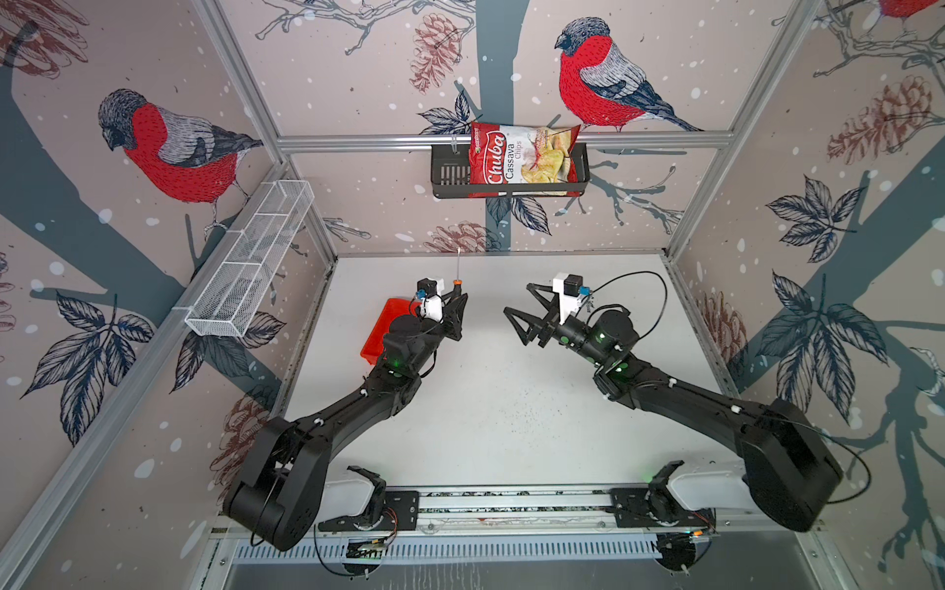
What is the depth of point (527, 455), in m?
0.852
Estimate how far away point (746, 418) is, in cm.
46.3
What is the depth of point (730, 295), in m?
0.983
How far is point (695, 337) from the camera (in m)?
1.025
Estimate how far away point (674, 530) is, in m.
0.725
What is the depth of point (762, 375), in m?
0.878
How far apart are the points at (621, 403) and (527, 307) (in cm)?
48.4
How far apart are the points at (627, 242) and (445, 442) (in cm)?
88.5
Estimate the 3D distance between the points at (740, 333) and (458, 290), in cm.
76.3
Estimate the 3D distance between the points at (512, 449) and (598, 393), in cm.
26.1
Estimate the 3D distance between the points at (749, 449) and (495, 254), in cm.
93.9
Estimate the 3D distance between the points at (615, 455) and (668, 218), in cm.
76.7
